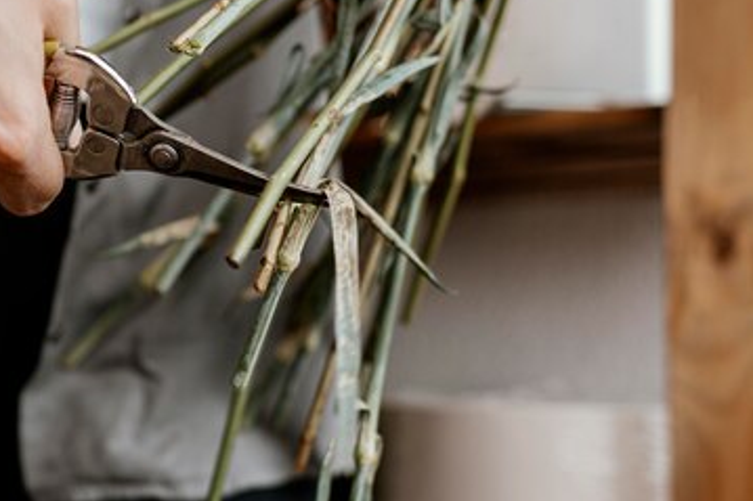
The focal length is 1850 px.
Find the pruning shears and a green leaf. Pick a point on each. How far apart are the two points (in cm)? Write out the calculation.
Pruning shears: at (133, 131), depth ≈ 53.2 cm
Green leaf: at (391, 235), depth ≈ 52.4 cm
Gap across the image ≈ 7.9 cm
Depth gap = 53.2 - 52.4 = 0.8 cm
Total distance = sqrt(gap across the image^2 + depth gap^2) = sqrt(7.9^2 + 0.8^2) = 7.9 cm
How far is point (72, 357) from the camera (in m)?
0.75
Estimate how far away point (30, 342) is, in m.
0.78
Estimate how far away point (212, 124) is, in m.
0.79
